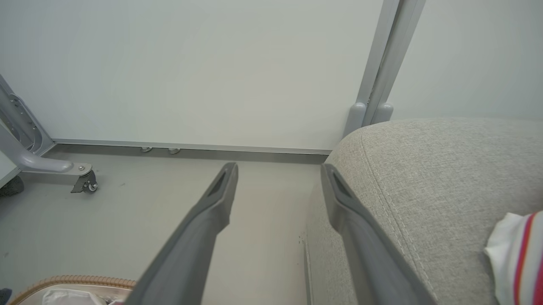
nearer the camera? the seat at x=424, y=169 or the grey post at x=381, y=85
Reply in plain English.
The seat is closer.
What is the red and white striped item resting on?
The grey upholstered furniture
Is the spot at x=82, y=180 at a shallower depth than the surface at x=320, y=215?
Nope.
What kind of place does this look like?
It looks like an indoor room with a plain pale floor and large white panels.
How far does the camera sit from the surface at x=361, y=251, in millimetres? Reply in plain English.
Around 65 millimetres.
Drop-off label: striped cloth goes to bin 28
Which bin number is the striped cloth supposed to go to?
The striped cloth should go to bin 28.
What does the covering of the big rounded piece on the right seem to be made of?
Woven fabric
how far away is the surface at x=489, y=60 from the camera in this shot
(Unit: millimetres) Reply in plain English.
Approximately 442 millimetres.
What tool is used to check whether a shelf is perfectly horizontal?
A spirit level
